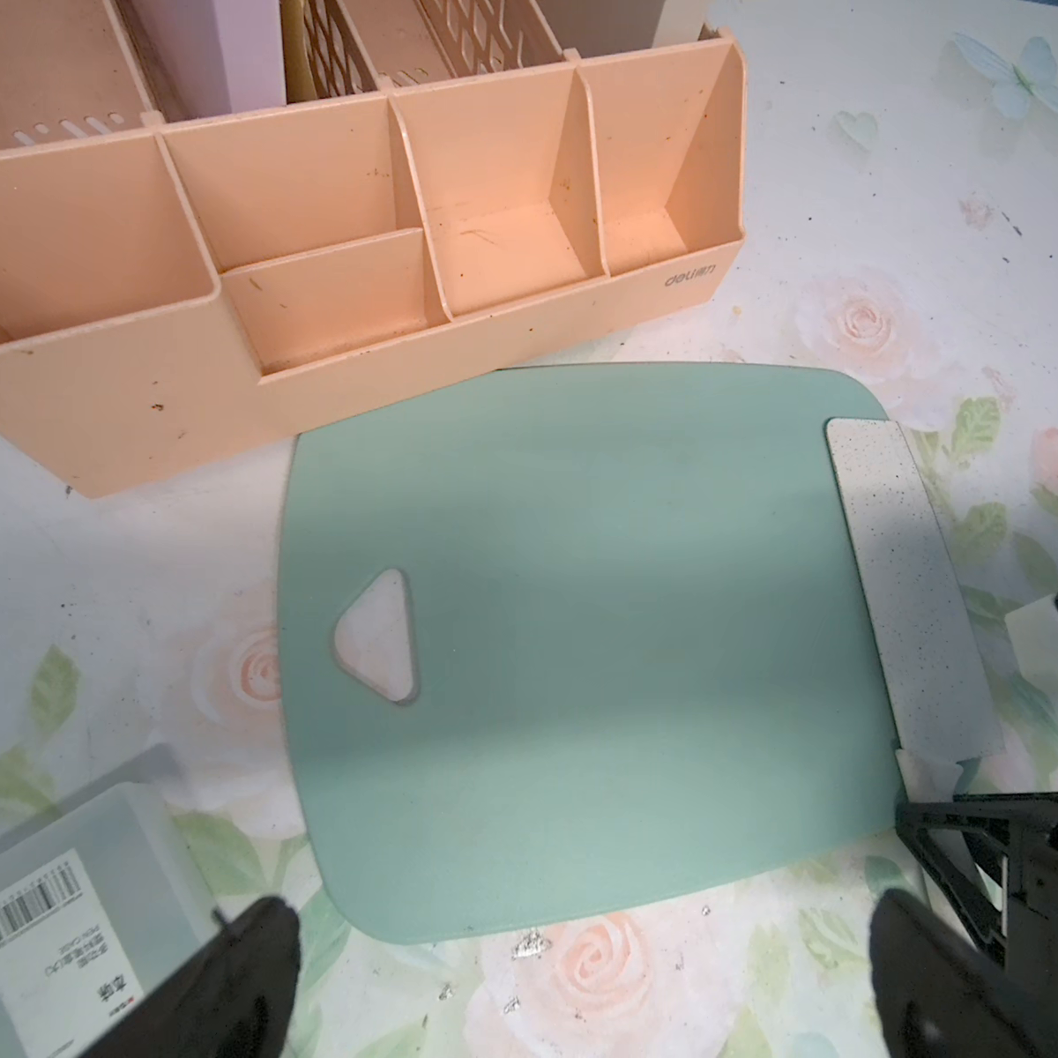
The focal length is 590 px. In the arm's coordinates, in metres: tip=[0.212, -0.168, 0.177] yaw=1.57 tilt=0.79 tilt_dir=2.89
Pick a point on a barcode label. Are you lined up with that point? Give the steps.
Barcode label: pixel (50, 890)
Where the gripper would land, going straight down: (490, 793)
Gap right in the image ≈ -0.148 m
Gap up in the image ≈ -0.023 m
Image right, in the arm's axes = (cos(yaw), sin(yaw)) = (cos(1.57), sin(1.57)) = (0.001, 1.000)
Image up, in the arm's axes = (-sin(yaw), cos(yaw)) = (-1.000, 0.001)
Move = gap right × image right + gap up × image up = -0.148 × (0.001, 1.000) + (-0.023) × (-1.000, 0.001) = (0.023, -0.148) m
Goal = tip + move = (0.212, -0.168) + (0.023, -0.148) = (0.235, -0.316) m
Length of the move = √(0.023² + (-0.148)²) = 0.150 m
Lined up (within 0.02 m)? 0.150 ≥ 0.02, so no
